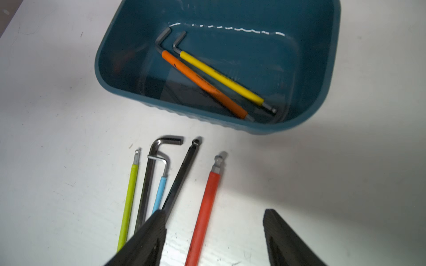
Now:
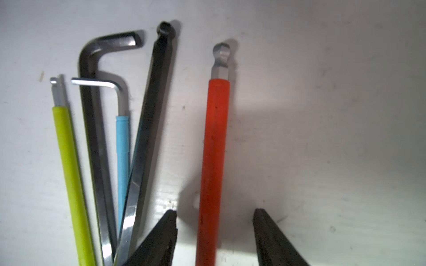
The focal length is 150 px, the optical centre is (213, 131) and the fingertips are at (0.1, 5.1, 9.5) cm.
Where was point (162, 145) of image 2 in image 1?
[180, 198]
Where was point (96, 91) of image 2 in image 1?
[155, 161]
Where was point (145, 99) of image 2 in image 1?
[178, 174]
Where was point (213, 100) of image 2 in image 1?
[210, 182]
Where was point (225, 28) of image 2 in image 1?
[223, 145]
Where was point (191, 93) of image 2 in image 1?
[201, 173]
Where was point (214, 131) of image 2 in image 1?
[208, 197]
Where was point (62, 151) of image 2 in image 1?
[129, 188]
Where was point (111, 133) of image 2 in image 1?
[155, 184]
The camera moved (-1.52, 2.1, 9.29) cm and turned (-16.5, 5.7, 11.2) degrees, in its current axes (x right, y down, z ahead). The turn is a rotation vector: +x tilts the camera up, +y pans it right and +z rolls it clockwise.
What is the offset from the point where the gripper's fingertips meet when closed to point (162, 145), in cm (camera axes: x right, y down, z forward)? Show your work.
In image 1: (180, 198)
Lens distortion: small, but non-square pixels can throw off triangulation
Estimated depth: about 9.9 cm
Right of the camera = (x - centre x) * depth / focal length = (162 - 213) * 9.9 / 150 = -3.4 cm
Down from the camera = (y - centre y) * depth / focal length = (145 - 131) * 9.9 / 150 = 0.9 cm
From the fingertips = (right, down, depth) - fingertips = (-3.4, 0.9, 9.9) - (0.1, 5.1, 9.5) = (-3.5, -4.2, 0.4) cm
Between the fingers? no
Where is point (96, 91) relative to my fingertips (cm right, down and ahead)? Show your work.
In image 1: (155, 161)
Lens distortion: small
With the camera's turn undone = (155, 161) rotated by (16.5, -5.7, -11.2) degrees = (142, 130)
Shift in x = 142 - 96 = 46 px
Pixels from centre = 142 - 213 = -71 px
Depth = (focal length * move right - pixels from centre * move ahead) / shift = (150 * (-1.52) - (-71) * 9.29) / 46 = (-228 - (-659.59)) / 46 = 431.59 / 46 = 9.4 cm
Right of the camera = (x - centre x) * depth / focal length = (96 - 213) * 9.4 / 150 = -7.3 cm
Down from the camera = (y - centre y) * depth / focal length = (91 - 131) * 9.4 / 150 = -2.5 cm
From the fingertips = (right, down, depth) - fingertips = (-7.3, -2.5, 9.4) - (0.1, 5.1, 9.5) = (-7.4, -7.6, -0.1) cm
Between the fingers? no
